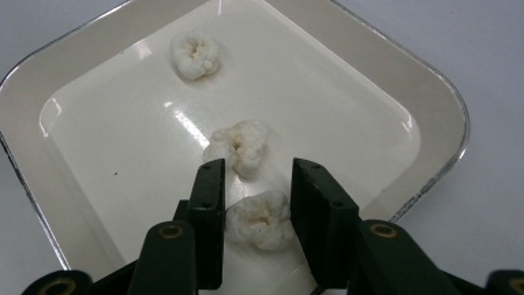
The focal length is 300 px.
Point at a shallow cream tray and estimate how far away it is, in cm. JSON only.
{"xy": [105, 123], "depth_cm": 13.3}
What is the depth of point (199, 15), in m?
0.159
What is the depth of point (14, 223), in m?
0.118
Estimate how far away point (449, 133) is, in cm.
10.8
